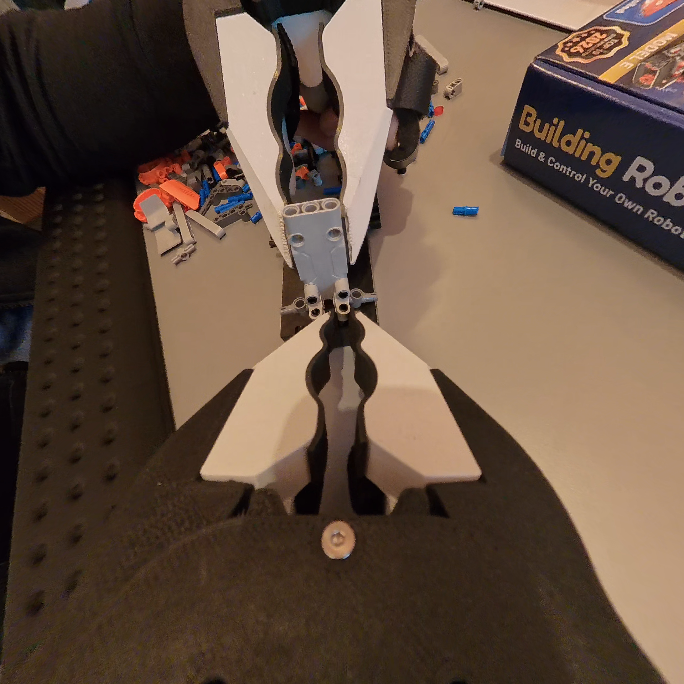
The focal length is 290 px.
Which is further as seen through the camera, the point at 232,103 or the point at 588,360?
the point at 588,360

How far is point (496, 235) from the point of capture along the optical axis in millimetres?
187

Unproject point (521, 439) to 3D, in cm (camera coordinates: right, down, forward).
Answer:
(8.7, 4.7, 13.9)

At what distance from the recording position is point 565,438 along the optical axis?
0.442 ft

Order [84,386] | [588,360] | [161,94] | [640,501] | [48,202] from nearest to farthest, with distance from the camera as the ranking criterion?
[640,501], [588,360], [84,386], [161,94], [48,202]

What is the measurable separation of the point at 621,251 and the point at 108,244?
0.381m

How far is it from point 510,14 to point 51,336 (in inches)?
20.00

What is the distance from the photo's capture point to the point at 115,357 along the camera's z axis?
0.199 metres

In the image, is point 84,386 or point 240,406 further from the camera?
point 84,386

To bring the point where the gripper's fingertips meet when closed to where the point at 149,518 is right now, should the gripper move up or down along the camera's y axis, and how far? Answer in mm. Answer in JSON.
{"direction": "down", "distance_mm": 49}

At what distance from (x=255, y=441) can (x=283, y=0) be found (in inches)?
7.04

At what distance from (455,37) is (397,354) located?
37.5cm

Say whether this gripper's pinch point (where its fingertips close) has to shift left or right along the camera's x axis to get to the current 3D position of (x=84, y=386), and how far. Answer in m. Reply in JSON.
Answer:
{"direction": "left", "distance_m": 0.176}

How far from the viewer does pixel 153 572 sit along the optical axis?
1.78 inches

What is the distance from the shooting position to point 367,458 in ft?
0.240

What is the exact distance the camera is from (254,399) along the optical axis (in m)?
0.082

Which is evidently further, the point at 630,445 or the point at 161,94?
the point at 161,94

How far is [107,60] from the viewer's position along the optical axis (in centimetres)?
22.7

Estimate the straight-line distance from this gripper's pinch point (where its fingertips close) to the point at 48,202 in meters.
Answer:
0.383

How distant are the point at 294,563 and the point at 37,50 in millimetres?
402

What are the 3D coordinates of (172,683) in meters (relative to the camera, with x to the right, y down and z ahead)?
(-0.021, 0.043, 0.036)

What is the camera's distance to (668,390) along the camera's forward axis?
13.2 centimetres

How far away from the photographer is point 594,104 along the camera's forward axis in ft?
0.460

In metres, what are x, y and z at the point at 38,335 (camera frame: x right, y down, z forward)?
(-0.240, -0.005, 0.227)

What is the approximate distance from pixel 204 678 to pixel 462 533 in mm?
42

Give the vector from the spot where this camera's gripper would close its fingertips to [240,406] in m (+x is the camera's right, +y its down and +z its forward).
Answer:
(-0.029, 0.033, -0.072)

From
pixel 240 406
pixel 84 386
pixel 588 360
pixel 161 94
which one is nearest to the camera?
pixel 240 406
